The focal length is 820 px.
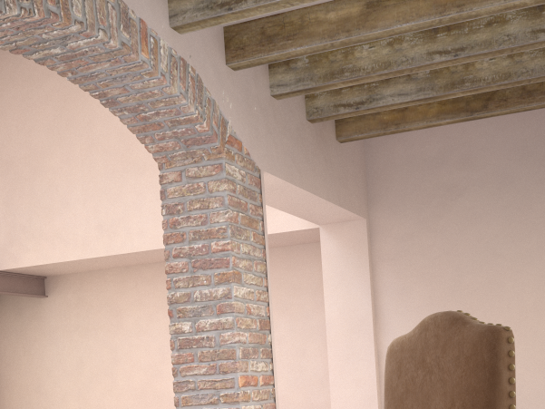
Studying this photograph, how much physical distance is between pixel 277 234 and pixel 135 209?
4.43ft

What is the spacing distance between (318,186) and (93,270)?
353 centimetres

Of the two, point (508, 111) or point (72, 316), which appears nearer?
point (508, 111)

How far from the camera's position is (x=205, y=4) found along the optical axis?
3983mm

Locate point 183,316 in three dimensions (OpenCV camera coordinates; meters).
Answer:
(-0.47, 0.58, 4.32)

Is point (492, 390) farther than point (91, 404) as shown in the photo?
No

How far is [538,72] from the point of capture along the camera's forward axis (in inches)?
193

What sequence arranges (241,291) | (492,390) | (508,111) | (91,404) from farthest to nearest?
(91,404) > (508,111) > (241,291) > (492,390)

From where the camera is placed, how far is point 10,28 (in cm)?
333

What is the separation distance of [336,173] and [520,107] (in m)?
1.29

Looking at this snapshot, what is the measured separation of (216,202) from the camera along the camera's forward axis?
4.34 metres

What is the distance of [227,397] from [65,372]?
458 centimetres

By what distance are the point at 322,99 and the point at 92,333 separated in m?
3.95

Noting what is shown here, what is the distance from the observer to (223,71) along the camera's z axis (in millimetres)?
4493

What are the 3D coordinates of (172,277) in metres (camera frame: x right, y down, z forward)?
(-0.53, 0.39, 4.39)

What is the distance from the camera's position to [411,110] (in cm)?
576

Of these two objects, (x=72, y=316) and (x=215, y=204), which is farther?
(x=72, y=316)

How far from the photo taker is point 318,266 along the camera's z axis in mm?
7293

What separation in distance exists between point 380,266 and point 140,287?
273 centimetres

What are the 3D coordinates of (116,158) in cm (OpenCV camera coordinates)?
(-135, -37, 753)

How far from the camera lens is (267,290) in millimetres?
4604

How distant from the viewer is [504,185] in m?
6.04

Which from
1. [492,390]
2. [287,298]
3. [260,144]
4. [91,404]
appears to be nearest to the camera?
[492,390]
